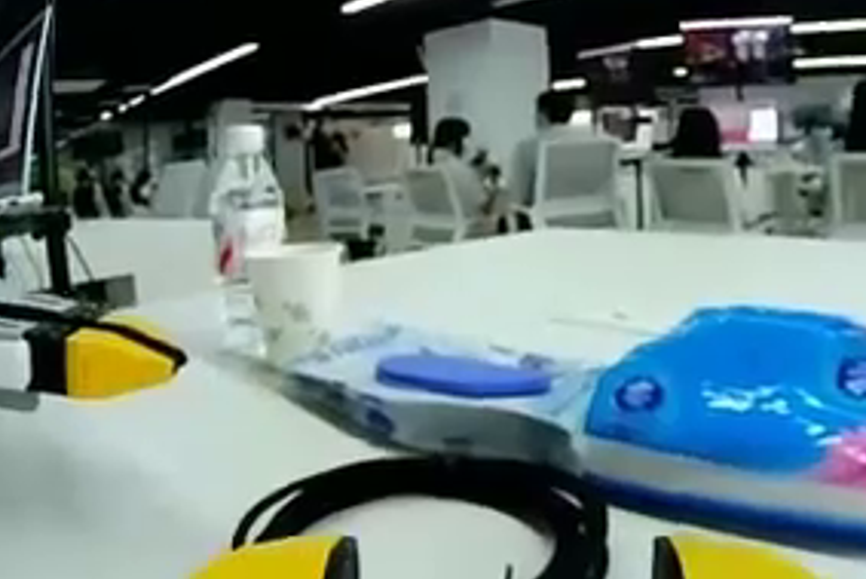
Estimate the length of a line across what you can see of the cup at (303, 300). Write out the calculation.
Physical size ≈ 6.1 cm
Endpoints: (257, 311), (338, 293)
Size in pixels = √((338 − 257)² + (311 − 293)²) = 83 px
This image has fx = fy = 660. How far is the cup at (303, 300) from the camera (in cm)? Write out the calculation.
Depth = focal length × physical size ÷ size in pixels = 660 × 6.1 ÷ 83 = 48.5 cm
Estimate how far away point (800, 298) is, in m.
0.591
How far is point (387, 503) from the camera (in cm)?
26.6
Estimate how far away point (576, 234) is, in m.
1.237
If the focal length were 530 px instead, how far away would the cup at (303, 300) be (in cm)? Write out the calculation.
Depth = focal length × physical size ÷ size in pixels = 530 × 6.1 ÷ 83 = 39.0 cm
